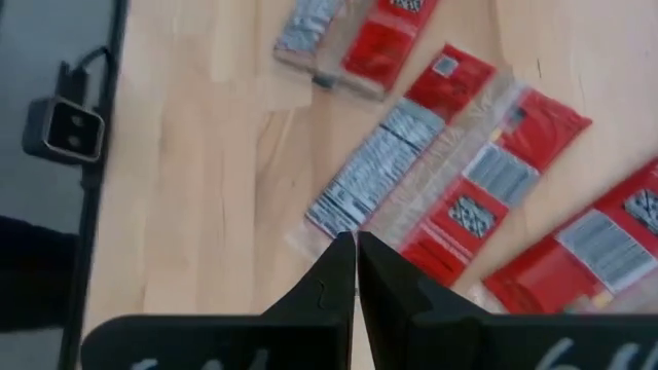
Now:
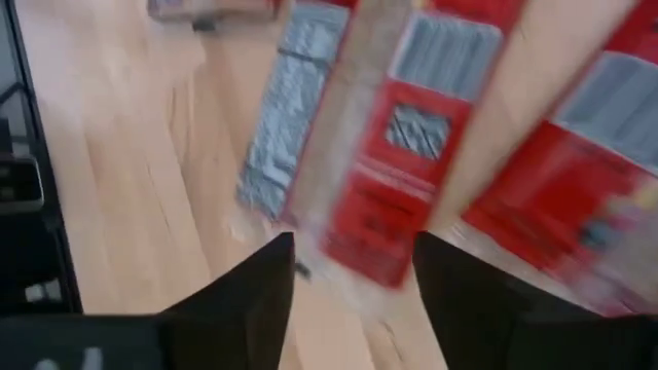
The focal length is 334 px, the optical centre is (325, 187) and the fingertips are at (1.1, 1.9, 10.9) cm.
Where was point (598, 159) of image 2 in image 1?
[579, 270]
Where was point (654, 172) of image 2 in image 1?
[608, 286]
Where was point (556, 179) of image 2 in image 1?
[551, 274]
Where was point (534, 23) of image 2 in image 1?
[555, 175]
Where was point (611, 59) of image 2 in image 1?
[595, 214]
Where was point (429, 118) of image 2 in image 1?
[482, 211]
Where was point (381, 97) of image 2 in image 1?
[454, 186]
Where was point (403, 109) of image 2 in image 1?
[466, 199]
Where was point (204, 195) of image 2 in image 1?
[271, 207]
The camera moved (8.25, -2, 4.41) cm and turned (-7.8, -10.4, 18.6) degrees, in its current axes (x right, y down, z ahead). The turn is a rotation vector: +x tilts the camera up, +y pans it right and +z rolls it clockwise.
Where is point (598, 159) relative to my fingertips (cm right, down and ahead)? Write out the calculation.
Match in image 1: (579, 270)
Lens distortion: small
Without the rotation = (579, 270) rotated by (7.8, 10.4, -18.6) degrees = (697, 124)
Parallax in x = 697 - 598 = 99 px
Pixels from centre = 697 - 325 = 372 px
Depth = (focal length * move right - pixels from centre * move ahead) / parallax = (334 * 8.25 - 372 * 4.41) / 99 = (2755.5 - 1640.52) / 99 = 1114.98 / 99 = 11.3 cm
Right of the camera ≈ 9.4 cm
Down from the camera ≈ -1.0 cm
From the fingertips = (right, down, depth) - fingertips = (9.4, -1.0, 11.3) - (1.1, 1.9, 10.9) = (8.3, -2.9, 0.4) cm
Between the fingers? no
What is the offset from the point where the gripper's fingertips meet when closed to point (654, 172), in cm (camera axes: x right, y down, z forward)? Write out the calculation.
Match in image 1: (608, 286)
Lens distortion: small
Without the rotation = (608, 286) rotated by (7.8, 10.4, -18.6) degrees = (741, 131)
Parallax in x = 741 - 654 = 87 px
Pixels from centre = 741 - 325 = 416 px
Depth = (focal length * move right - pixels from centre * move ahead) / parallax = (334 * 8.25 - 416 * 4.41) / 87 = (2755.5 - 1834.56) / 87 = 920.94 / 87 = 10.6 cm
Right of the camera = (x - centre x) * depth / focal length = (654 - 325) * 10.6 / 334 = 10.4 cm
Down from the camera = (y - centre y) * depth / focal length = (172 - 187) * 10.6 / 334 = -0.5 cm
From the fingertips = (right, down, depth) - fingertips = (10.4, -0.5, 10.6) - (1.1, 1.9, 10.9) = (9.3, -2.4, -0.3) cm
Between the fingers? no
